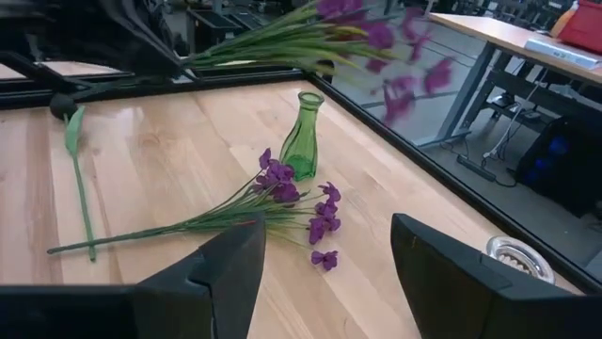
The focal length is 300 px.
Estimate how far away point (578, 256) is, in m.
1.71
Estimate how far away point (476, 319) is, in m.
0.06
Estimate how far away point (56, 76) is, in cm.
49.1
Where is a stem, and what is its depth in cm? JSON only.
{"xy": [76, 163], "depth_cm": 41.2}
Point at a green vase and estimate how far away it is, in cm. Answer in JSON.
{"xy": [299, 146], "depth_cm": 45.8}
